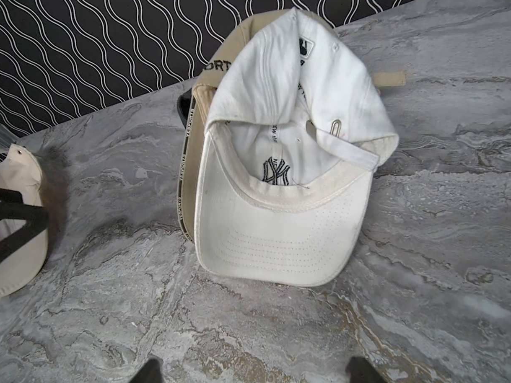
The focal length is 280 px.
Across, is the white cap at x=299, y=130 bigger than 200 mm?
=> No.
